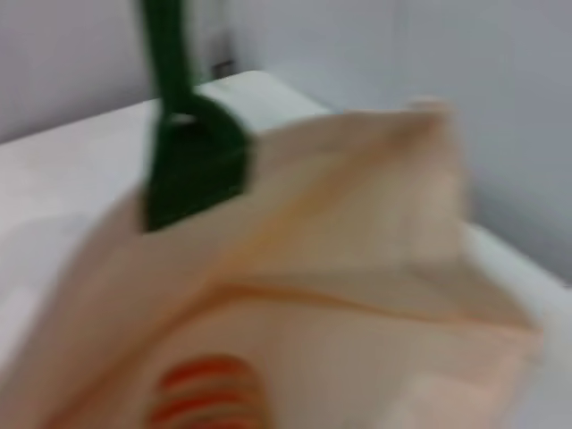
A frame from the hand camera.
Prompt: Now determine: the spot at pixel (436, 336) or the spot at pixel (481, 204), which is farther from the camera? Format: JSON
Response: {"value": "spot at pixel (481, 204)"}

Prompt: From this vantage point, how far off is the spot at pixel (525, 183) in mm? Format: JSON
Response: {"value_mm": 422}

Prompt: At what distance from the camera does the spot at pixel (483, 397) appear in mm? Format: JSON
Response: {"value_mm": 313}

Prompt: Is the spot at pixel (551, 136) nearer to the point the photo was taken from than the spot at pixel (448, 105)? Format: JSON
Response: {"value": true}

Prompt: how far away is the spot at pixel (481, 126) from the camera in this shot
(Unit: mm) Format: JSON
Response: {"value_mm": 439}

